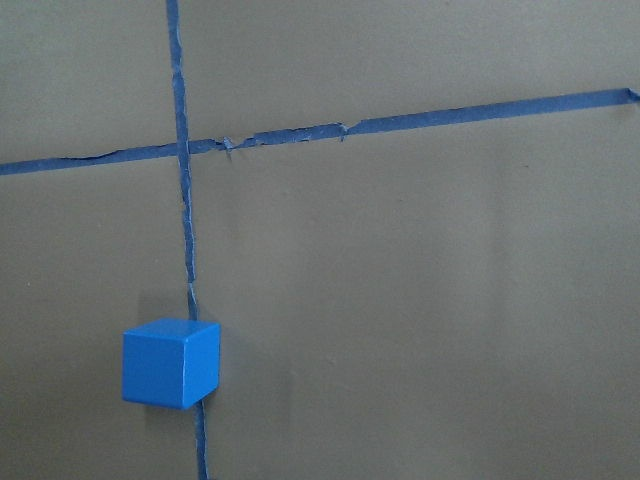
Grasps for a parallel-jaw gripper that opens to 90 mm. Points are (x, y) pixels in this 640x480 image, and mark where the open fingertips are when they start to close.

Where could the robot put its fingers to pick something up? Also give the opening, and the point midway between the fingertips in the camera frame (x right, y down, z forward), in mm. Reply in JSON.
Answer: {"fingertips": [[174, 302], [175, 412]], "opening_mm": 81, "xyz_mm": [-106, 88, 338]}

